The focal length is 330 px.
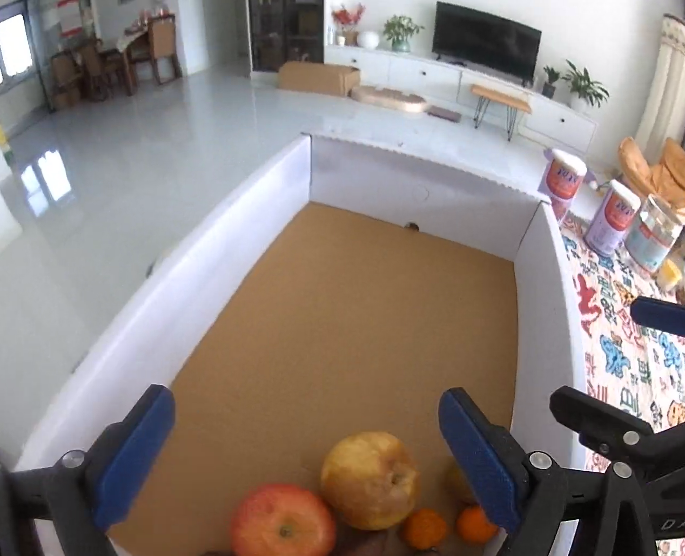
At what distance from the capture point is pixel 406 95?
7.880 ft

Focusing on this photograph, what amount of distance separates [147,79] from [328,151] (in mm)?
4328

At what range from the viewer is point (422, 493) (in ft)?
0.676

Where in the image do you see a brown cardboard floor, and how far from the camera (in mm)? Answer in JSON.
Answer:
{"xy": [342, 326], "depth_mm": 304}

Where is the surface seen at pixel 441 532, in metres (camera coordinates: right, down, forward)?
(0.073, 0.169, 0.170)

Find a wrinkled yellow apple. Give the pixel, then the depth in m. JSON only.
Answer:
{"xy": [369, 481], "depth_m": 0.161}

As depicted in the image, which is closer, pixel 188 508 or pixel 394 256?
pixel 188 508

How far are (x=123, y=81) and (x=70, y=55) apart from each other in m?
1.210

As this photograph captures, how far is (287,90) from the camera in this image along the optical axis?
2574 millimetres

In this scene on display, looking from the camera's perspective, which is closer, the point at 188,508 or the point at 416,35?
the point at 188,508

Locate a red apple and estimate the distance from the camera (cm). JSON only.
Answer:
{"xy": [283, 528], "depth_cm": 14.3}

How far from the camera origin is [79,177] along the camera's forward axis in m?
1.620

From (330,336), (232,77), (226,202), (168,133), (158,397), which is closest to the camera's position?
(158,397)

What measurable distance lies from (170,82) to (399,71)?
8.771 feet

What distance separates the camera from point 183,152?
1785 mm

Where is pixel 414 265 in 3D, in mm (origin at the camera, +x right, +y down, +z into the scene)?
(80, -14, 366)

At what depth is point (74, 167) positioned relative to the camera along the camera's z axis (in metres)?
1.715

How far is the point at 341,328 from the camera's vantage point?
0.991ft

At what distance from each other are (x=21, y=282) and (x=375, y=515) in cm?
174.8

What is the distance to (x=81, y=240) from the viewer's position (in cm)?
122.8
